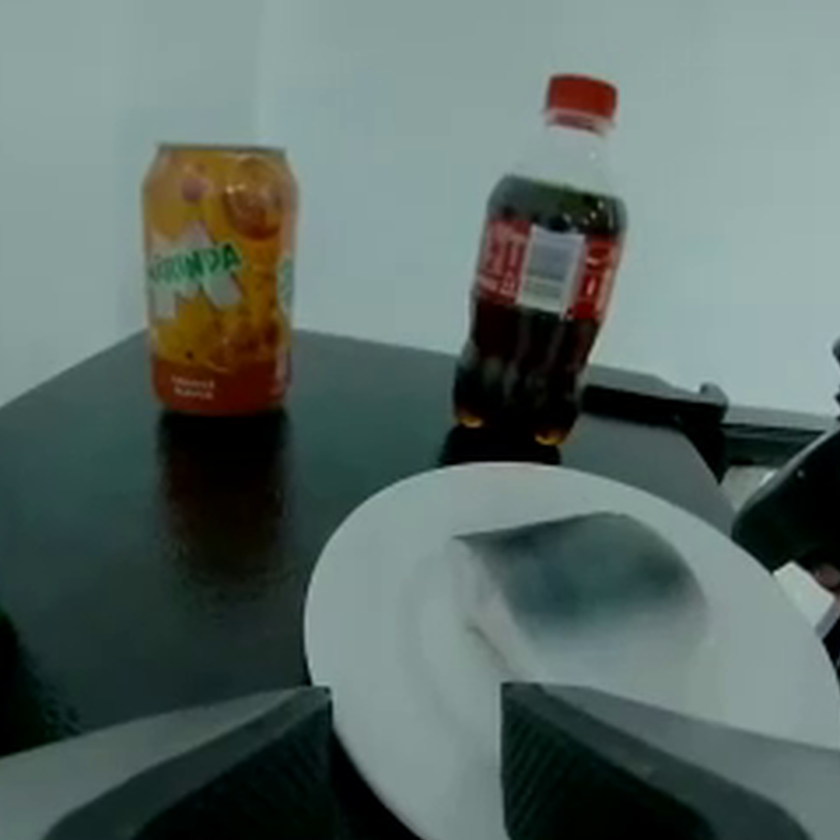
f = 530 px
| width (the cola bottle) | 5.5 cm |
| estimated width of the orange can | 5.8 cm |
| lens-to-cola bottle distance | 19.2 cm |
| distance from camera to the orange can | 18.2 cm |
